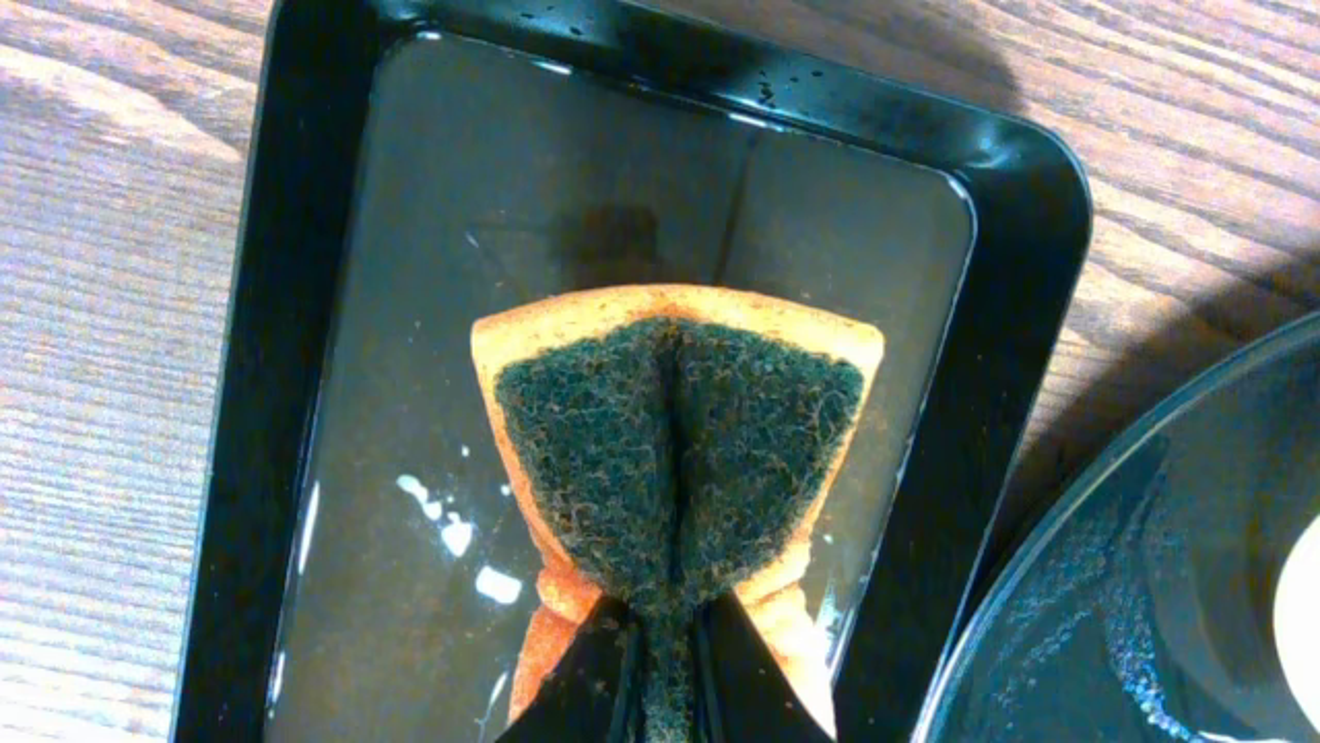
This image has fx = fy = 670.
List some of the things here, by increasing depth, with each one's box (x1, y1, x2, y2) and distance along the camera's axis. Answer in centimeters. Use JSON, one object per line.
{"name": "black rectangular tray", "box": [173, 0, 1091, 743], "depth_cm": 17.0}
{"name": "dark blue bowl", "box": [918, 316, 1320, 741], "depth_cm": 22.5}

